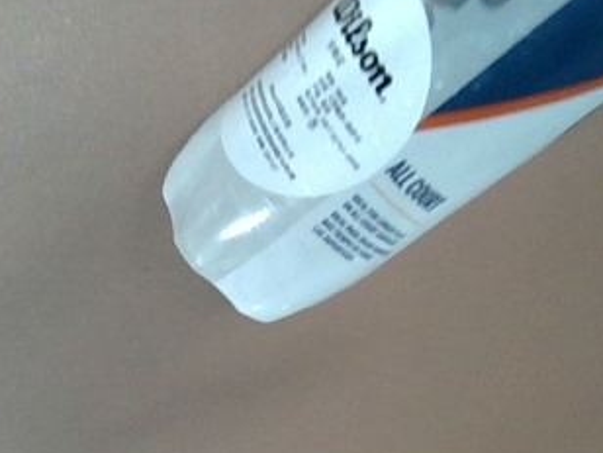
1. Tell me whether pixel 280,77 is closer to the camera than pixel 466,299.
Yes
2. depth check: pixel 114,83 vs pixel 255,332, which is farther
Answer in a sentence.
It would be pixel 255,332.
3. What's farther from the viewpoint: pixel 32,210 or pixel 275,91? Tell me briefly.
Farther: pixel 32,210
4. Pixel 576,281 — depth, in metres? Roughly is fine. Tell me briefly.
Maybe 0.31 m.
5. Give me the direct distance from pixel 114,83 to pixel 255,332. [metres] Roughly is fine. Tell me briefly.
Roughly 0.12 m.
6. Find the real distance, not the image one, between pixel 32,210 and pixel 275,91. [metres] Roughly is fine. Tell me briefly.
Estimated: 0.14 m.
